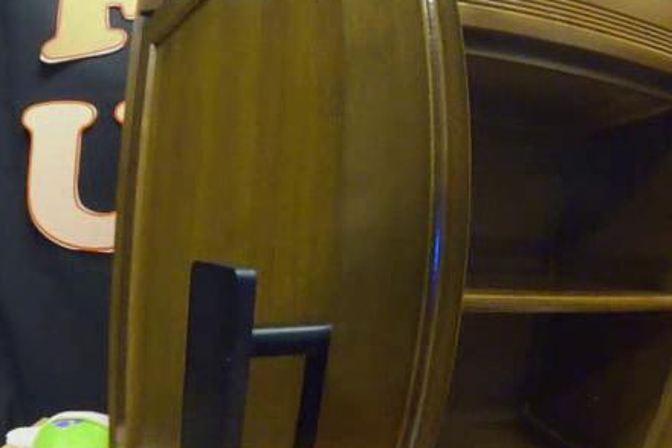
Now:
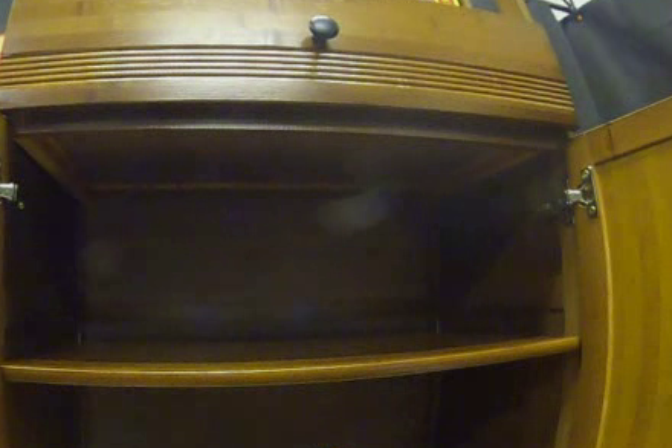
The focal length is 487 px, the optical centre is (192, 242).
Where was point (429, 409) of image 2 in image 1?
[533, 359]
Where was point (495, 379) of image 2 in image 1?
[607, 334]
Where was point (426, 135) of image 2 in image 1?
[579, 73]
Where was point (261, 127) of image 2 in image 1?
hidden
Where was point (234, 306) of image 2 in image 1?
hidden
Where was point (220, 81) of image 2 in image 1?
out of view
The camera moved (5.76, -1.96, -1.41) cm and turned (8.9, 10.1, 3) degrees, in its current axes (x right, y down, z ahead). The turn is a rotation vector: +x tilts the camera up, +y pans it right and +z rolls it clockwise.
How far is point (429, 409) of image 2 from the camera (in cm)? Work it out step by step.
In image 1: (533, 359)
Lens distortion: too large to triangulate
Depth by eye ≈ 68.1 cm
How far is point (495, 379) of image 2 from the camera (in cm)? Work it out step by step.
In image 1: (607, 334)
Lens distortion: too large to triangulate
Depth by eye ≈ 50.4 cm
